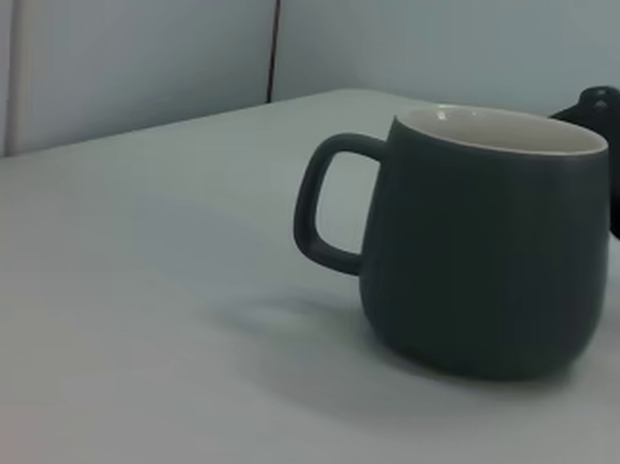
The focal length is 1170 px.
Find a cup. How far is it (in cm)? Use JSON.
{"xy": [478, 267], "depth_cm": 42.3}
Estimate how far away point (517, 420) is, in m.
0.40
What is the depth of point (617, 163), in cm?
47.7
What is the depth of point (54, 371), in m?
0.41
